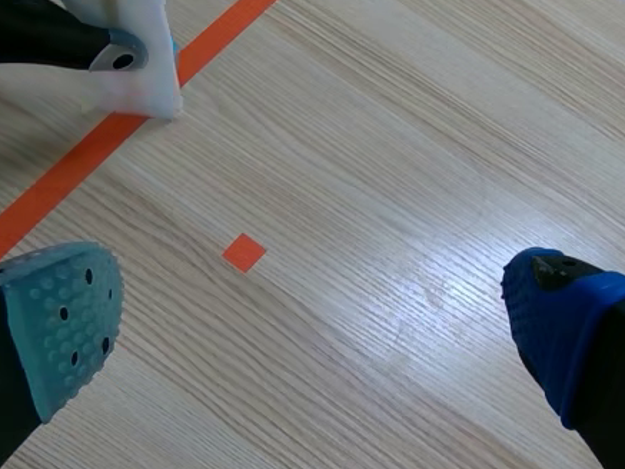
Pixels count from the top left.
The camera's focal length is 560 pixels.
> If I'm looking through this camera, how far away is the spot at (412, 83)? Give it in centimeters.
41.7 cm.
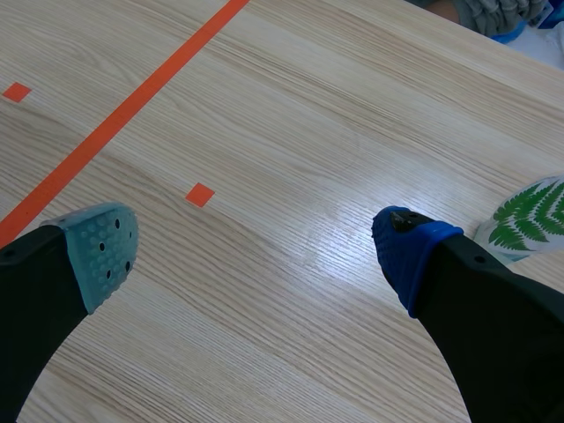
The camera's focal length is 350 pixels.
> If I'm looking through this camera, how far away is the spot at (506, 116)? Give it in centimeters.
40.6 cm.
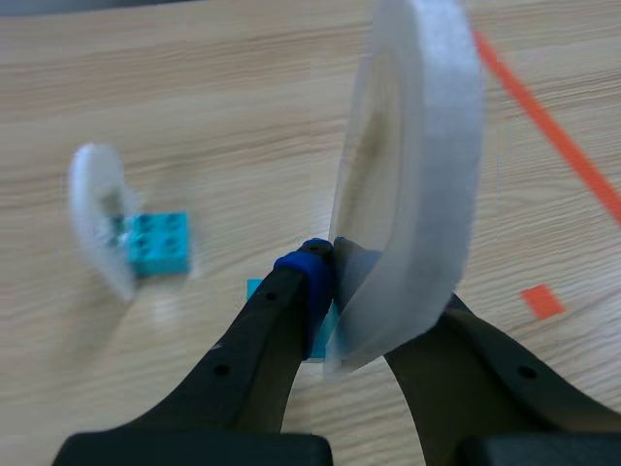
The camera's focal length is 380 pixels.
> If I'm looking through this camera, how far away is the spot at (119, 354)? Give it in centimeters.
21.0 cm.
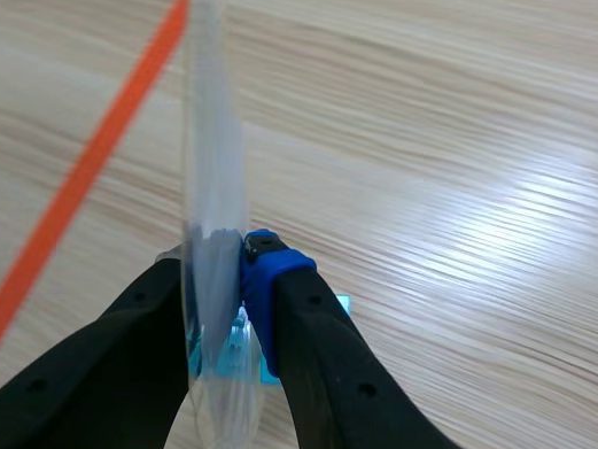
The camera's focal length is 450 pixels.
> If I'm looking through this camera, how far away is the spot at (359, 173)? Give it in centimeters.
26.0 cm.
